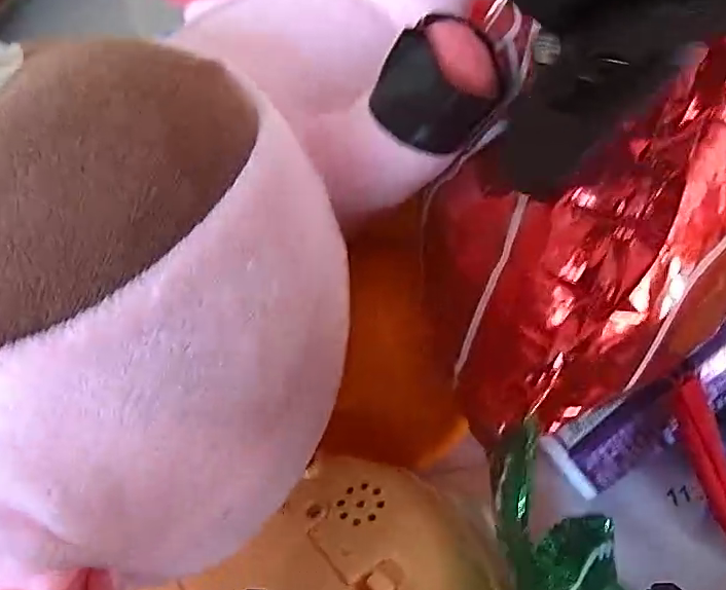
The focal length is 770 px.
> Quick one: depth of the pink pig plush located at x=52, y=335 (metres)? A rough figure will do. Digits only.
0.12
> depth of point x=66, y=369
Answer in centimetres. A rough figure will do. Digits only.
12
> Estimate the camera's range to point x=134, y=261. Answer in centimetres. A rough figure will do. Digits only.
12
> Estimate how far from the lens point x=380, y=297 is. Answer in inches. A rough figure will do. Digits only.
8
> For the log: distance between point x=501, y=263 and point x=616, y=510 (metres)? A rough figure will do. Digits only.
0.10
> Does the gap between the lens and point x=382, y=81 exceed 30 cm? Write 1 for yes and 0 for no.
0
